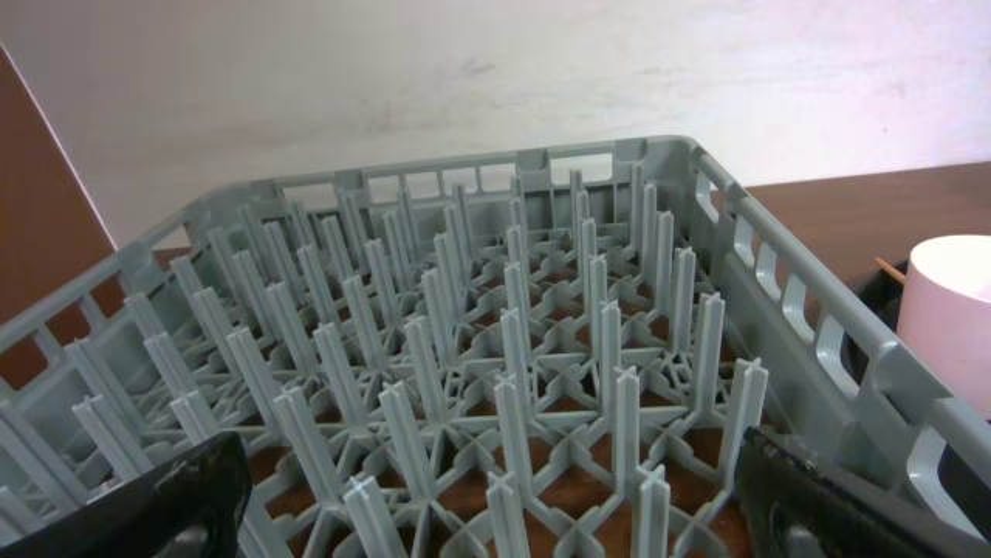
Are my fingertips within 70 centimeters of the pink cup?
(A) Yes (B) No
A
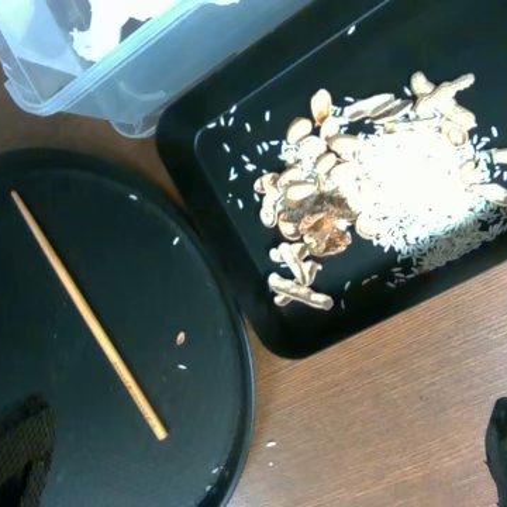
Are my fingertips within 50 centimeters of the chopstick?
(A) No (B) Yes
B
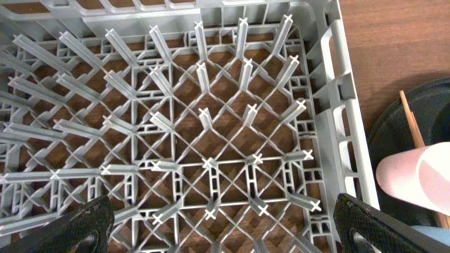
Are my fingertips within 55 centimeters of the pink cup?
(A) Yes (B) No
A
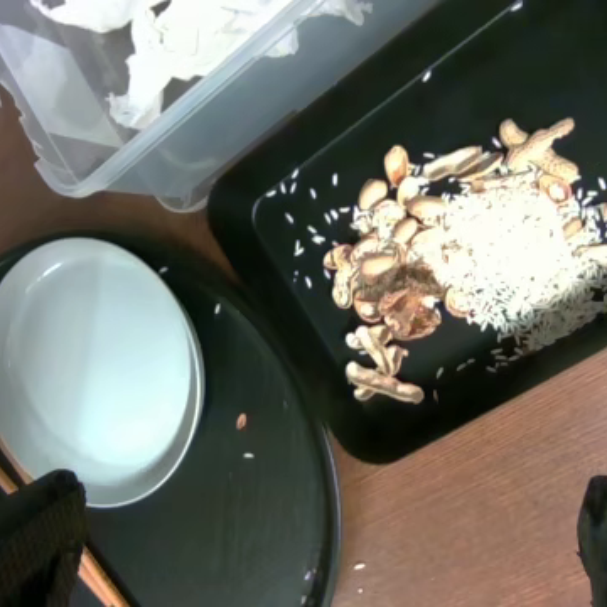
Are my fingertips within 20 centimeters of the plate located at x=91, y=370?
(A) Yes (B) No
B
